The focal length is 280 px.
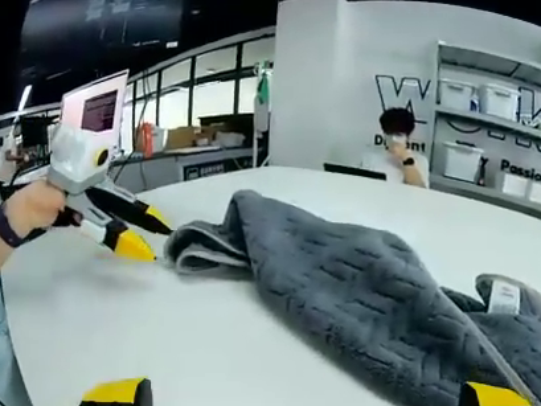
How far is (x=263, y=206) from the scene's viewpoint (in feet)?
1.11

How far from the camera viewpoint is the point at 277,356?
198mm

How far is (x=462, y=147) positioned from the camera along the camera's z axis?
2020mm

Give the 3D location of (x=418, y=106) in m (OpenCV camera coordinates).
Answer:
(1.704, -1.236, 2.875)

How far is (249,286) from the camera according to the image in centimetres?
30.5

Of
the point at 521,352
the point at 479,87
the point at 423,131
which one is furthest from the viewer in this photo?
the point at 423,131

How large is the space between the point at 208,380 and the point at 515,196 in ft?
8.56

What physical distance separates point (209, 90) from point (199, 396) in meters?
4.97

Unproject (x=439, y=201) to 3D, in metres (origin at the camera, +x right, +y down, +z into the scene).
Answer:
(0.543, -0.023, 0.787)

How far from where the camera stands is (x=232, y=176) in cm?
107.9

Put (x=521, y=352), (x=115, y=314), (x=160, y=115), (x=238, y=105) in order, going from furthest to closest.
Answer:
1. (x=160, y=115)
2. (x=238, y=105)
3. (x=115, y=314)
4. (x=521, y=352)

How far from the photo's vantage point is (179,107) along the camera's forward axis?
493.7 cm

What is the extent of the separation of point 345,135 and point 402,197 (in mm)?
2674

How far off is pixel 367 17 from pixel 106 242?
3.76m

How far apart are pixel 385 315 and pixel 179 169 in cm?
239.9

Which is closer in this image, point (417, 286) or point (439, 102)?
point (417, 286)

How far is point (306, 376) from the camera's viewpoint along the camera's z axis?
17.5 centimetres

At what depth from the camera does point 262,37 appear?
3.86 metres

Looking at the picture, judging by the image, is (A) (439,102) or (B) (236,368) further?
(A) (439,102)

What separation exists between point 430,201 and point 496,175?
2176 mm

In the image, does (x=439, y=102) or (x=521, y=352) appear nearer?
(x=521, y=352)

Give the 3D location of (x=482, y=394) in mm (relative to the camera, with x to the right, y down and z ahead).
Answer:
(75, 66, 60)

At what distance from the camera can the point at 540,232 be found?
0.54 meters
